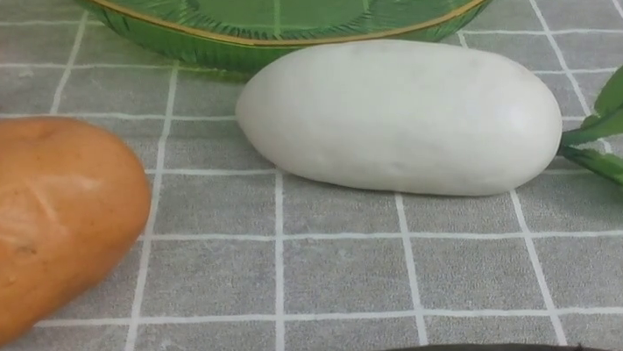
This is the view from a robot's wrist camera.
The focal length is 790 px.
Pixel (143,213) is at a depth of 10.3 in.
Along the camera's viewing axis, pixel (559,32) is 16.6 in out.
The distance from the camera to pixel (111,227) is 9.8 in.
The camera sees pixel (250,151) at a depth of 13.3 in.
Pixel (341,303) sits 10.8 in from the camera.
Pixel (559,32) and pixel (341,303) sit about 8.9 in from each other.
